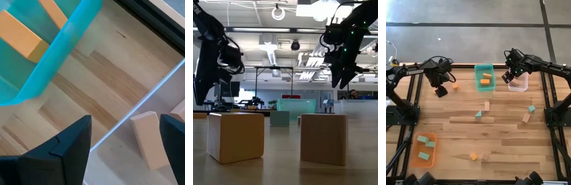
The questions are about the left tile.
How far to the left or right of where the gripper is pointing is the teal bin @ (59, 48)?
Measured sideways from the fingers, the position of the teal bin @ (59, 48) is 0.068 m left.

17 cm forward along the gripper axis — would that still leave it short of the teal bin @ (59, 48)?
No

